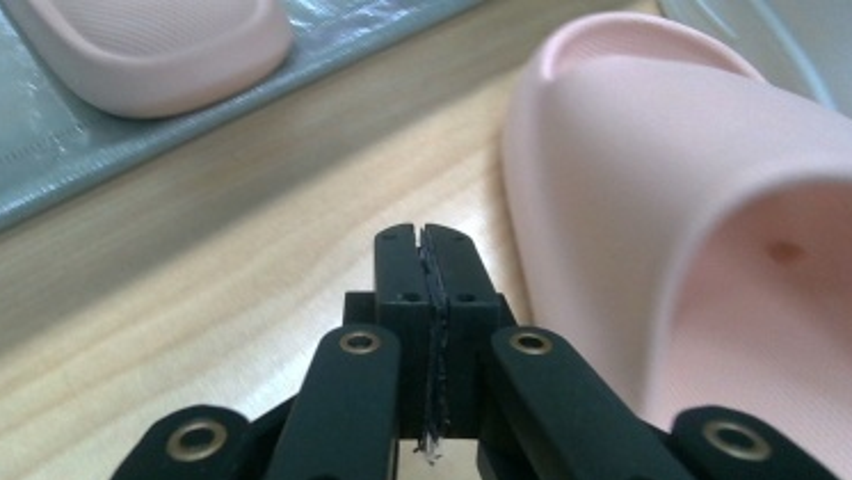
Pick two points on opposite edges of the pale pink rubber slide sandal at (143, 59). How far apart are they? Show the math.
Actual span ≈ 8.6 cm
Edge pixels: (44, 59), (282, 59)
Span in pixels = 282 - 44 = 238 px
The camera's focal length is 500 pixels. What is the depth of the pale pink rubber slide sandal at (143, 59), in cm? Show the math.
Distance = focal length * actual span / span in pixels = 500 * 8.6 / 238 = 18.1 cm
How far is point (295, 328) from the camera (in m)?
0.159
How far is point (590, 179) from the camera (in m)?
0.132
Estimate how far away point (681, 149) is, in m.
0.107
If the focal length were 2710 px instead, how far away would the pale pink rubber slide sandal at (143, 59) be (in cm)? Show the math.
Distance = focal length * actual span / span in pixels = 2710 * 8.6 / 238 = 97.9 cm
